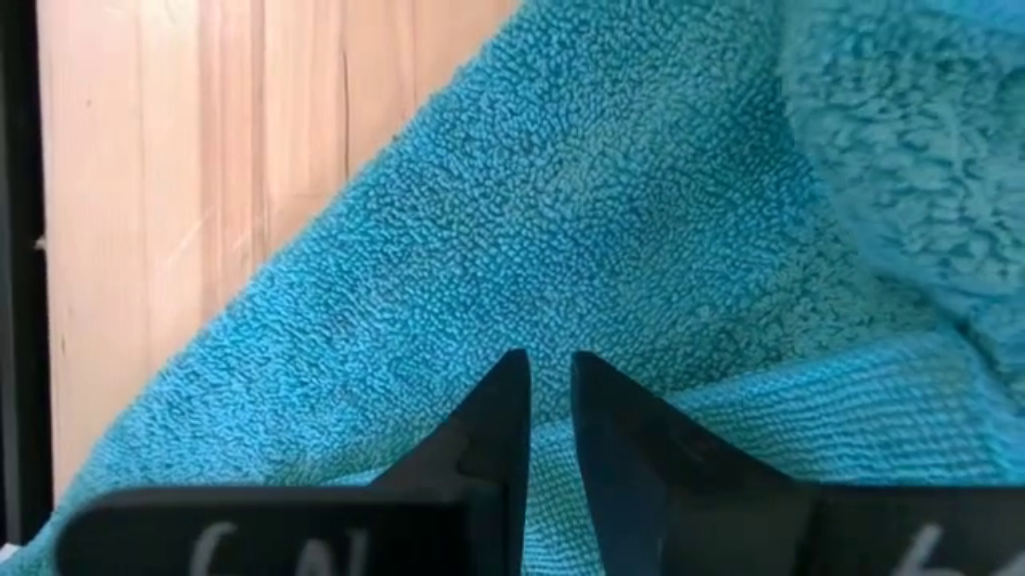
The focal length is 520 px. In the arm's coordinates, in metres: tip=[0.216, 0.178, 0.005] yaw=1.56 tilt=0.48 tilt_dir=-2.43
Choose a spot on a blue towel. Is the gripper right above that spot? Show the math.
Blue towel: at (699, 191)
Going straight down, the gripper lands at: (579, 366)
Error right in the image ≈ 0.027 m
Error up in the image ≈ 0.039 m
Image right, in the arm's axes = (cos(yaw), sin(yaw)) = (cos(1.56), sin(1.56)) = (0.011, 1.000)
Image up, in the arm's axes = (-sin(yaw), cos(yaw)) = (-1.000, 0.011)
Move = error right × image right + error up × image up = 0.027 × (0.011, 1.000) + 0.039 × (-1.000, 0.011) = (-0.039, 0.027) m
Goal = tip + move = (0.216, 0.178) + (-0.039, 0.027) = (0.177, 0.205) m
Length of the move = √((-0.039)² + 0.027²) = 0.047 m
Lined up (within 0.02 m)? 0.047 ≥ 0.02, so no
